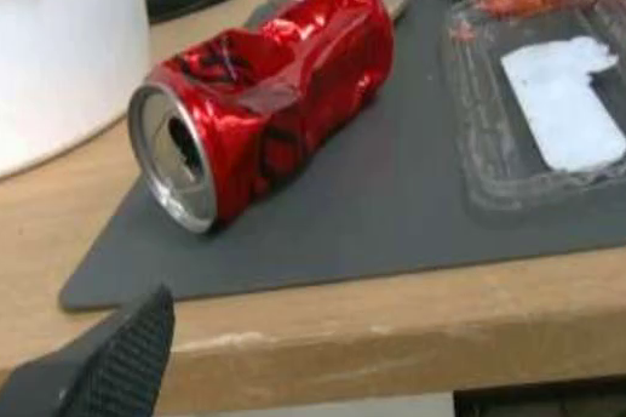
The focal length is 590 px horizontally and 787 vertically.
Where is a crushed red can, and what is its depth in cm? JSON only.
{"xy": [225, 118], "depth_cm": 24.5}
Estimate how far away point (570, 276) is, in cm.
20.7
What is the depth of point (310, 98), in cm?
27.9
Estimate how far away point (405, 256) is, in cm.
23.2
